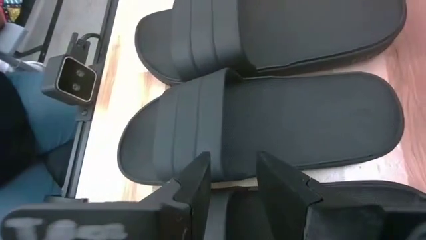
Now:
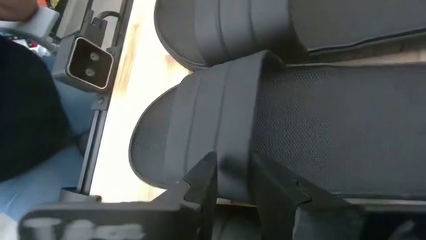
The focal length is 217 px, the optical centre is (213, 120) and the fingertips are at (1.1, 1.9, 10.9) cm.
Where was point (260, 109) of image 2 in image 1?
[226, 114]
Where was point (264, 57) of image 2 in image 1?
[226, 72]
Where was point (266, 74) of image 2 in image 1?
[229, 86]
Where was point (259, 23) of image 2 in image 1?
[220, 48]
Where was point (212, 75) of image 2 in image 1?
[188, 87]
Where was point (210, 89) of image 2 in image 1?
[185, 98]
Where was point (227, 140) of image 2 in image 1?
[204, 139]
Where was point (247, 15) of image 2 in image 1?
[211, 41]
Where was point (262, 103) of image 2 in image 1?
[227, 109]
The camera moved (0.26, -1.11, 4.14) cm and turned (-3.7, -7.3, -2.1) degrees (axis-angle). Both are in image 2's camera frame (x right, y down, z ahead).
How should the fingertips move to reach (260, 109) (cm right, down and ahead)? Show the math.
In image 1: (226, 114)
Lens distortion: small, but the point shifts too little to triangulate reliably
Estimated depth: about 13.6 cm
Right of the camera = (x - centre x) * depth / focal length = (260 - 213) * 13.6 / 217 = 2.9 cm
Down from the camera = (y - centre y) * depth / focal length = (109 - 120) * 13.6 / 217 = -0.7 cm
Offset = (right, down, depth) - fingertips = (2.9, -0.7, 13.6) - (1.1, 1.9, 10.9) = (1.8, -2.6, 2.7) cm
Between the fingers? no
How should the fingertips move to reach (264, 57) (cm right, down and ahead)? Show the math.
In image 1: (226, 72)
Lens distortion: small
Without the rotation = (226, 72) rotated by (3.7, 7.3, 2.1) degrees = (257, 57)
Shift in x = 257 - 264 = -7 px, too small to triangulate
Estimated depth: about 12.5 cm
Right of the camera = (x - centre x) * depth / focal length = (264 - 213) * 12.5 / 217 = 2.9 cm
Down from the camera = (y - centre y) * depth / focal length = (57 - 120) * 12.5 / 217 = -3.6 cm
Offset = (right, down, depth) - fingertips = (2.9, -3.6, 12.5) - (1.1, 1.9, 10.9) = (1.8, -5.5, 1.6) cm
Between the fingers? no
